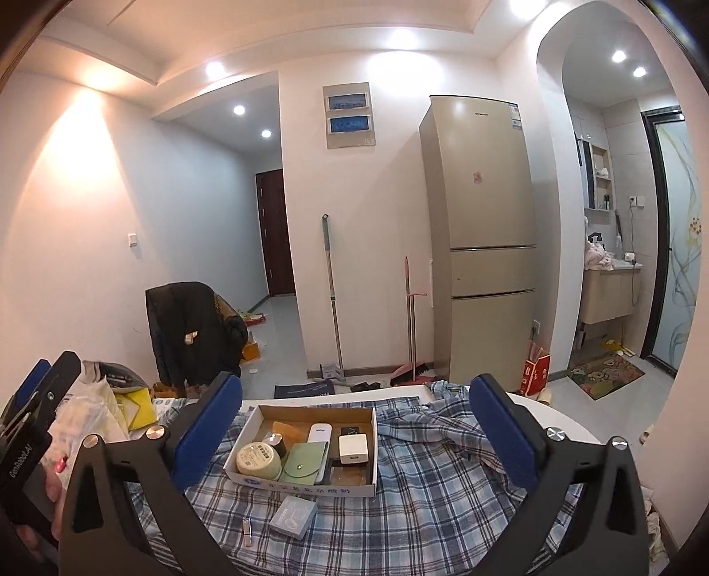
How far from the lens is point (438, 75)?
1434 mm

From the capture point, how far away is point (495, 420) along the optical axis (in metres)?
0.089

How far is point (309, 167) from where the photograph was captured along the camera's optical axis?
1.673 meters

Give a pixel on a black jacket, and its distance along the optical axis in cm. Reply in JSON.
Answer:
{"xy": [191, 332], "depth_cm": 142.4}

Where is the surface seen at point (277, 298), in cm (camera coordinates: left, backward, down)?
(128.9, -452.3, 5.1)

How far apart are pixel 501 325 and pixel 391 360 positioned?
0.869 metres

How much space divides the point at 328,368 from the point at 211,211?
2.351m

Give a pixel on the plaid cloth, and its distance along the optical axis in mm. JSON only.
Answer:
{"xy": [443, 465], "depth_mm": 369}

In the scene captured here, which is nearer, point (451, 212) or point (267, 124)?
point (451, 212)

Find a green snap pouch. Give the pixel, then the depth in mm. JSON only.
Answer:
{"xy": [304, 463], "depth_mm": 375}

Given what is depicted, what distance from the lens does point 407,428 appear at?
0.459m

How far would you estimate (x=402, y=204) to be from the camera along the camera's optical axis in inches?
66.98

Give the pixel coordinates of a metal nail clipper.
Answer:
(247,527)

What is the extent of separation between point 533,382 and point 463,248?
39.44 inches

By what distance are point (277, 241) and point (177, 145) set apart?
2.518 metres

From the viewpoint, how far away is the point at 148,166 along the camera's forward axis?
5.471 feet

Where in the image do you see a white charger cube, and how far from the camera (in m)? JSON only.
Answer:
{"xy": [353, 448], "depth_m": 0.388}

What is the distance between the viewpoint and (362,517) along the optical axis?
11.38 inches

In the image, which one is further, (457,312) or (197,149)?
(197,149)

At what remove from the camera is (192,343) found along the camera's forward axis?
140.9 centimetres

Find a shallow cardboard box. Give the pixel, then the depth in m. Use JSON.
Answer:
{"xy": [310, 488], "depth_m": 0.323}

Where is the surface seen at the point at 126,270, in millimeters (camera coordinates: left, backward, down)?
(1714, -1529, -195)

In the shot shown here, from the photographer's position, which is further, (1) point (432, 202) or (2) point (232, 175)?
(2) point (232, 175)
